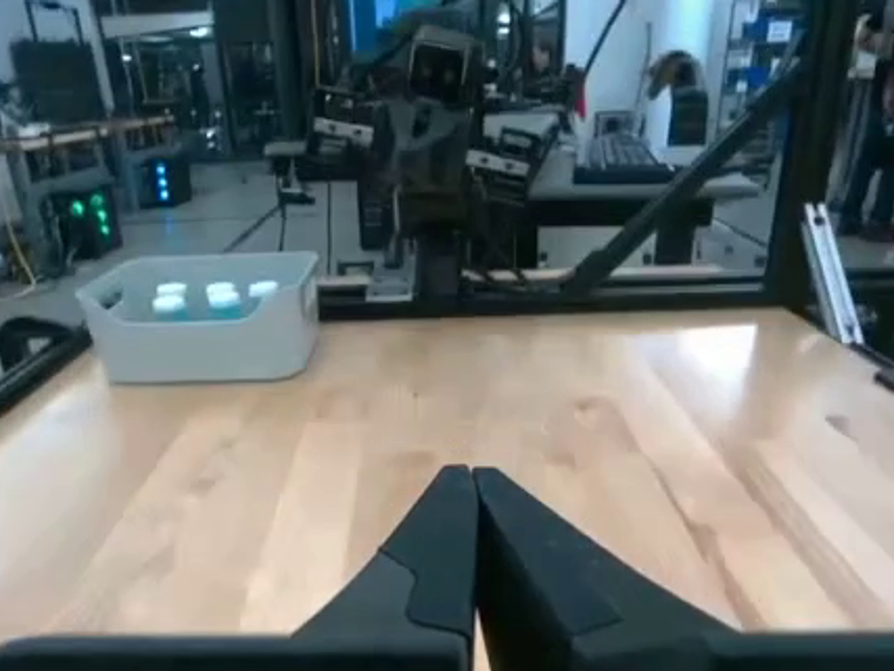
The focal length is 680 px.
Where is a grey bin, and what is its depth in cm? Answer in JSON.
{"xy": [251, 348], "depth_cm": 56.9}
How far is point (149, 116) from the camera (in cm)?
485.8
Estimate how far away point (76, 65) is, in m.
4.506
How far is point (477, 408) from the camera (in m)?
0.519
